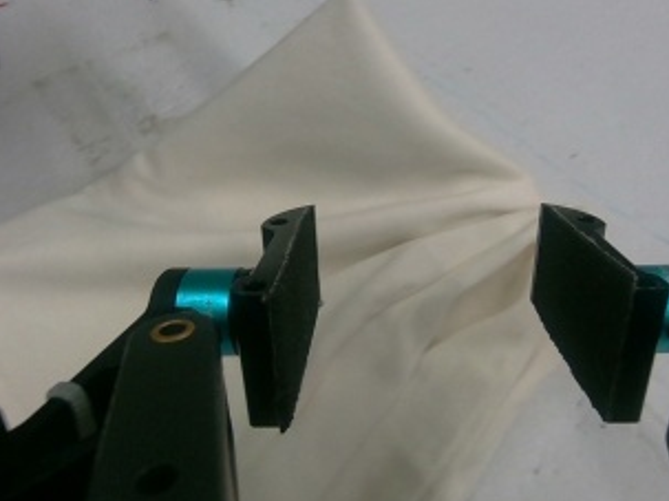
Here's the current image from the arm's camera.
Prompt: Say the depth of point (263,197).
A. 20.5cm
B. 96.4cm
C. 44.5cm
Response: A

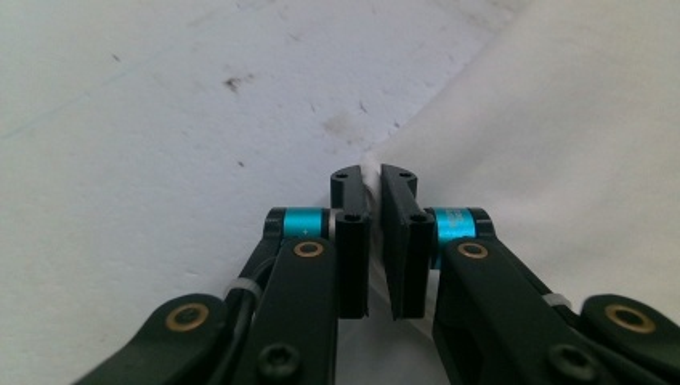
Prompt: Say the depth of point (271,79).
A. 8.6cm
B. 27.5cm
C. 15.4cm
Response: C

